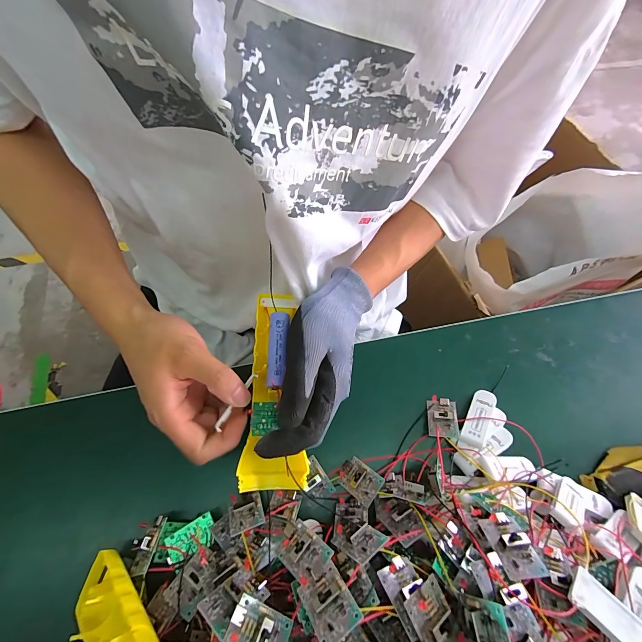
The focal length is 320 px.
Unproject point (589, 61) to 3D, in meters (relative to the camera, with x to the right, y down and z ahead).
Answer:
(0.188, -0.181, 0.222)

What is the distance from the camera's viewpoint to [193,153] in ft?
0.722

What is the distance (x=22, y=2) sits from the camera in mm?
143

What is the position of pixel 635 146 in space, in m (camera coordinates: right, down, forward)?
(1.641, -0.912, 1.650)

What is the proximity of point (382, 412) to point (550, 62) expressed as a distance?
300 millimetres

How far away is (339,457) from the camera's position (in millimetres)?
289

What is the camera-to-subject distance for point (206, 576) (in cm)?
21.2

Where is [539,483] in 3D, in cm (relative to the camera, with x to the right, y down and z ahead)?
(18.8, 14.0, 27.3)

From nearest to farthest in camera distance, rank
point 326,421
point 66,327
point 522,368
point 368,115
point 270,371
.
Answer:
point 368,115
point 326,421
point 270,371
point 522,368
point 66,327

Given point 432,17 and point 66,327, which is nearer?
point 432,17

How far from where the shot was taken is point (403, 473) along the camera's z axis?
27.7 cm

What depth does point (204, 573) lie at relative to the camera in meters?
0.213

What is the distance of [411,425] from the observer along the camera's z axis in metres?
0.303

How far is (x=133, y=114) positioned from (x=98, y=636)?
33.5 centimetres

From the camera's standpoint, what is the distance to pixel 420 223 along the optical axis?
330 millimetres

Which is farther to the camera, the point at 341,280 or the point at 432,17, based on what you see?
the point at 341,280

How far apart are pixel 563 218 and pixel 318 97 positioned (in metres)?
0.985

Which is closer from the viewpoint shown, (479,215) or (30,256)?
(479,215)

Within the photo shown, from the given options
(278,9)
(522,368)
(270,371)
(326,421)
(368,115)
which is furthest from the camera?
(522,368)

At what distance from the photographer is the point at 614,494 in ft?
0.873

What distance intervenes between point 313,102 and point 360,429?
0.261 m

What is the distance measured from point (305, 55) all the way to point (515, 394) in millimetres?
328

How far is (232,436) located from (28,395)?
1161 mm
